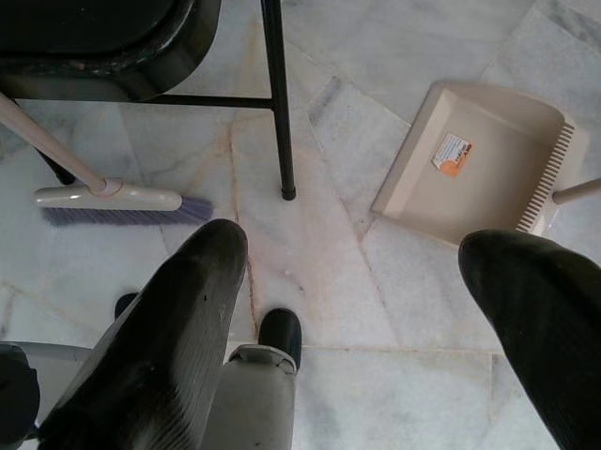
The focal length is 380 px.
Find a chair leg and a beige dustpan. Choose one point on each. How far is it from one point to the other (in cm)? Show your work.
Chair leg: at (279, 104), depth ~ 48.6 cm
Beige dustpan: at (479, 159), depth ~ 63.3 cm
Offset across the image ~ 33.0 cm
Depth offset = 63.3 - 48.6 = 14.7 cm
Total distance = sqrt(offset across the image**2 + depth offset**2) = sqrt(33.0**2 + 14.7**2) = 36.1 cm
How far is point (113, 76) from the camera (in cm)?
25.8
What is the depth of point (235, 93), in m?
0.694
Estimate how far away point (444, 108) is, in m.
0.650
